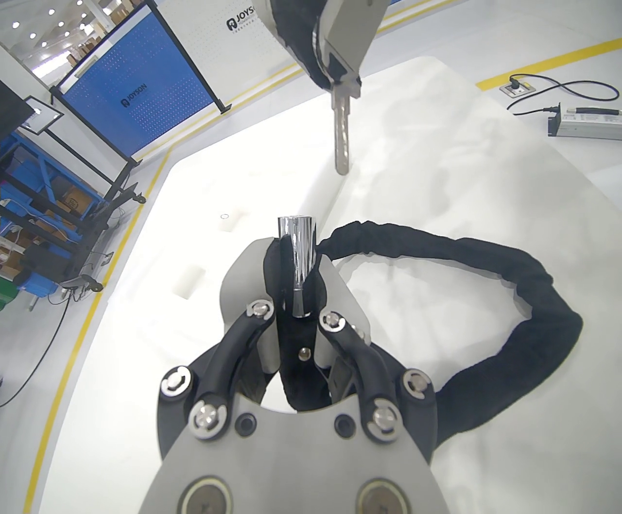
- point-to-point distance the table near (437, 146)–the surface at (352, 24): 24.4 centimeters
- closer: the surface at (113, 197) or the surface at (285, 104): The surface at (285, 104)
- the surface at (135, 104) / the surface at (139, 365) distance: 337.3 centimeters
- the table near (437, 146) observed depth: 26.8 centimeters
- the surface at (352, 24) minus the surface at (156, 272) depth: -20.4 centimeters
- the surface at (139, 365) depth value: 25.9 centimeters
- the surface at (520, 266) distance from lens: 15.5 centimeters
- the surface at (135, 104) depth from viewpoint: 251.0 centimeters
